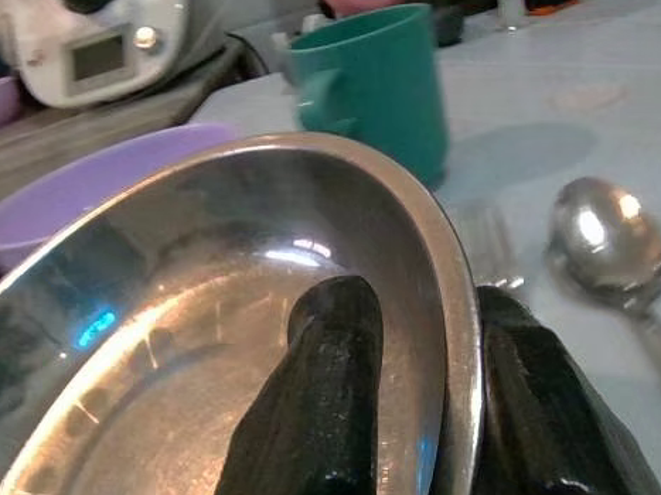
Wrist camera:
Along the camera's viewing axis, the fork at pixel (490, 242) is 251mm out.
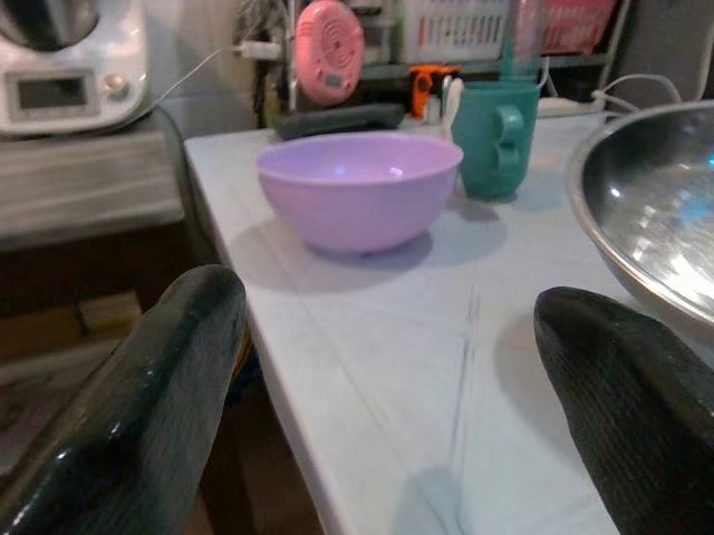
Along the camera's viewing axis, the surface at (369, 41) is 765mm out.
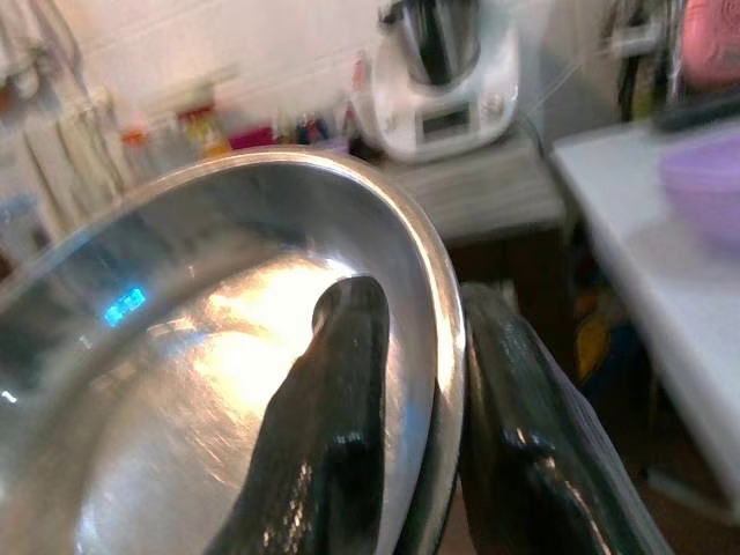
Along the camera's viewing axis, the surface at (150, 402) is 158mm out.
